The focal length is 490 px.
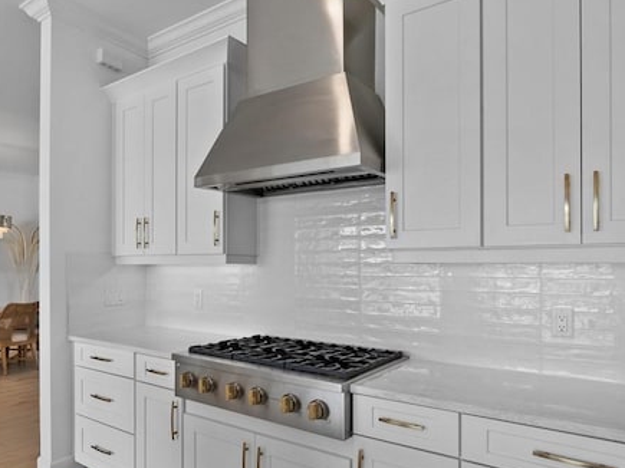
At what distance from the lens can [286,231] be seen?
2.73m

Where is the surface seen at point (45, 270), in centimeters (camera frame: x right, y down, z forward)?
(-159, 22, 278)

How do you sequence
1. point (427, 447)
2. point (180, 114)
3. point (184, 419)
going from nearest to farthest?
point (427, 447)
point (184, 419)
point (180, 114)

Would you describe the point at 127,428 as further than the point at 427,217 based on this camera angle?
Yes

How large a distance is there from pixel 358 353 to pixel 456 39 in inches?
53.6

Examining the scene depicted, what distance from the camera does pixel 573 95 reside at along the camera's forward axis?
1714mm

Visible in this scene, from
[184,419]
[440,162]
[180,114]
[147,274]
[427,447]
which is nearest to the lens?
[427,447]

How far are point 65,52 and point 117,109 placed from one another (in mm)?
444

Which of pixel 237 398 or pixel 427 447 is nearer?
pixel 427 447

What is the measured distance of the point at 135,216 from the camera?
299 centimetres

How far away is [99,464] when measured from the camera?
8.87 ft

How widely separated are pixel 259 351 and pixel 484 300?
1021mm

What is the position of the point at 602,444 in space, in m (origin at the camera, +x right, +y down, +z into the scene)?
(0.78, 0.57, 1.39)

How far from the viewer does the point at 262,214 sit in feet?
9.25

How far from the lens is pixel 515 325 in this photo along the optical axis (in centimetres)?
207

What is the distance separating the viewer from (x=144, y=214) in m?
2.94

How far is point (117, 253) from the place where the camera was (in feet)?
10.1

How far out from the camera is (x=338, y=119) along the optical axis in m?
2.00

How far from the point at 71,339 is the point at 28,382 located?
9.91 feet

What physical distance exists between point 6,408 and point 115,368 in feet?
8.12

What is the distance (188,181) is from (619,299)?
6.81 ft

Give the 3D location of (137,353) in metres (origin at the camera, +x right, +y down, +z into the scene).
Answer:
(-0.92, 0.63, 2.49)

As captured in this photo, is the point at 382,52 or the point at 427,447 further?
the point at 382,52
